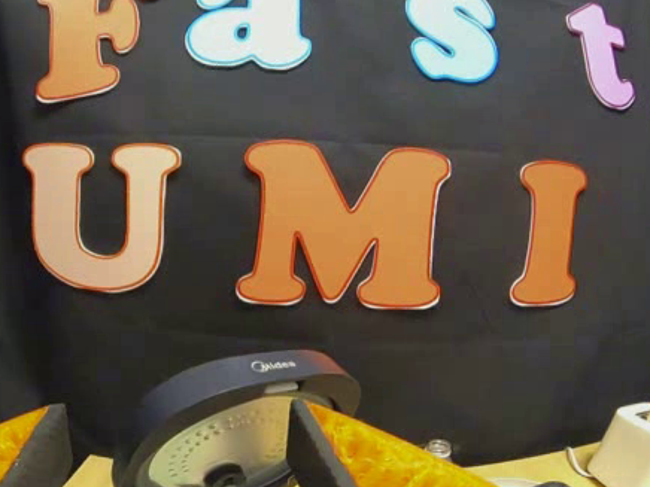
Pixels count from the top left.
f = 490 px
How far apart, point to point, are pixel column 137, row 185 and pixel column 343, row 39?
a: 81 centimetres b: 29 centimetres c: 49 centimetres
=> c: 49 centimetres
How far is pixel column 82, row 151 from where the picture was taken?
a: 36 centimetres b: 163 centimetres c: 350 centimetres d: 76 centimetres
=> d: 76 centimetres
Looking at this photo, what's the depth of pixel column 568, row 197?
a: 36 centimetres b: 89 centimetres c: 56 centimetres
=> b: 89 centimetres
Tell me if pixel column 137, row 185 is beyond 41 centimetres from the camera.
a: No b: Yes
=> b: Yes
Pixel column 453, row 164 is how far from the camera?
a: 84 centimetres b: 46 centimetres c: 26 centimetres d: 153 centimetres
=> a: 84 centimetres
Estimate the distance between the camera and pixel column 270, row 334.
a: 82 centimetres b: 55 centimetres
=> a: 82 centimetres
Please give distance of pixel column 453, row 164 from pixel column 2, row 314.
a: 139 centimetres b: 96 centimetres
=> b: 96 centimetres
distance from camera to pixel column 2, row 314?
a: 202 centimetres b: 51 centimetres c: 81 centimetres d: 128 centimetres
=> c: 81 centimetres
